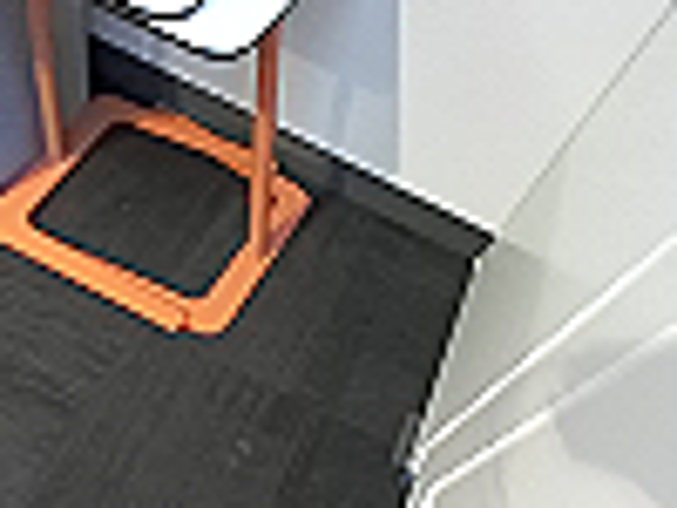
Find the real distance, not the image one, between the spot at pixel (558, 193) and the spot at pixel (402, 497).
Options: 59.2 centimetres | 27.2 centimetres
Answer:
59.2 centimetres
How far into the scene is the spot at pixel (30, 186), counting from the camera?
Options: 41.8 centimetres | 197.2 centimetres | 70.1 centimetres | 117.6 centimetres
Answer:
117.6 centimetres
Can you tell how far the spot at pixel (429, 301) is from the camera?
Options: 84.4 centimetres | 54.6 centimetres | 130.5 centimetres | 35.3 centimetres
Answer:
130.5 centimetres
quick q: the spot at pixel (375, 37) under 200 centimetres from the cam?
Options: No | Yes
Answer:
Yes
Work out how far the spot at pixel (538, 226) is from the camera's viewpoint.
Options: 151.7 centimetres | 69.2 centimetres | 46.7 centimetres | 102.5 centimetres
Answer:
102.5 centimetres
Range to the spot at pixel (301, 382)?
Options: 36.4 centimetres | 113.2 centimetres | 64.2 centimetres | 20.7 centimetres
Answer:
113.2 centimetres
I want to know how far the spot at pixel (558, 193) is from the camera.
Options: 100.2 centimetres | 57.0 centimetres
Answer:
100.2 centimetres
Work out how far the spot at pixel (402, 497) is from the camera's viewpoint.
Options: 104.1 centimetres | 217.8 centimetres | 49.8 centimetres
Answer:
104.1 centimetres
